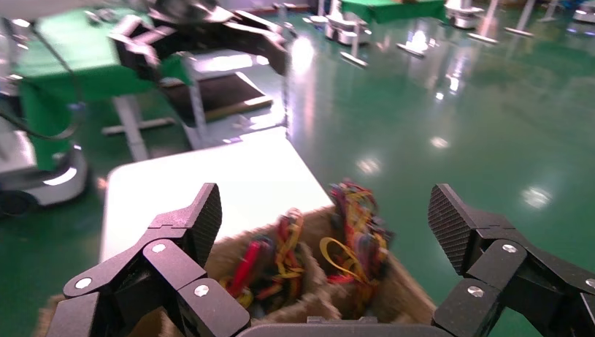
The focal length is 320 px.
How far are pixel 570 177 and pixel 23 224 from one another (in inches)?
130.99

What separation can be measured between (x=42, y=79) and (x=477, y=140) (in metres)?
2.651

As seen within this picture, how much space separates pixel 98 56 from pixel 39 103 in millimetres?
269

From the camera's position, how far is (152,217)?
0.836 metres

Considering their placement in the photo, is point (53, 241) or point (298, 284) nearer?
point (298, 284)

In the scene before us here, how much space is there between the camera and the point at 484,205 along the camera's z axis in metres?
1.854

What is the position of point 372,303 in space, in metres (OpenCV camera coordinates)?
(0.105, 0.188, 0.437)

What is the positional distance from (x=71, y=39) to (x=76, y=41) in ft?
0.167

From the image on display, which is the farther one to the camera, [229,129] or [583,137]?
[583,137]

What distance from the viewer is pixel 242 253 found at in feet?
1.433

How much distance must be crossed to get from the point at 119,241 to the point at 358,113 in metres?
2.322

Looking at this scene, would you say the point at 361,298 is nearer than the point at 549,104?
Yes

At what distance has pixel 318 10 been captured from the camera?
5838 millimetres

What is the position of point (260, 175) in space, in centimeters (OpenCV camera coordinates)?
(-11.0, 2.2, 96.7)

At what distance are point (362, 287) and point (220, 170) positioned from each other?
684mm

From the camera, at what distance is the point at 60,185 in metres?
1.709

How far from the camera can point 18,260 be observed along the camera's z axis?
1534mm

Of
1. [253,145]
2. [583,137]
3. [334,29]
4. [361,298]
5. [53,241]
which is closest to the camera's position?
[361,298]

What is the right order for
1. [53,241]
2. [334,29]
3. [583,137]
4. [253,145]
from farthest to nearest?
[334,29]
[583,137]
[53,241]
[253,145]

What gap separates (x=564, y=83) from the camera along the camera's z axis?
3336 mm

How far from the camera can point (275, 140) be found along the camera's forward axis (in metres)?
1.125

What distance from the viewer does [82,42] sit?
1.381 metres

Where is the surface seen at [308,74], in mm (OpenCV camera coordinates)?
(122, -1038, 3524)
